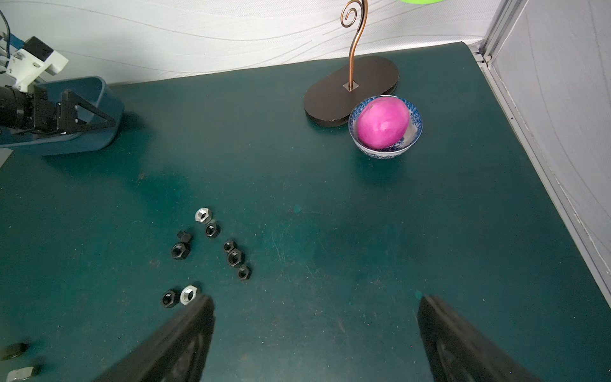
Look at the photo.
The silver nut located at (204, 214), compared to the magenta ball, appears on the left side in the image.
To reach the magenta ball, the black nut located at (234, 256) would have to move horizontally in the image, toward the right.
In this shot, the vertical image direction of the black nut located at (234, 256) with respect to the magenta ball is down.
Vertical direction of the silver nut located at (204, 214) from the magenta ball in the frame: down
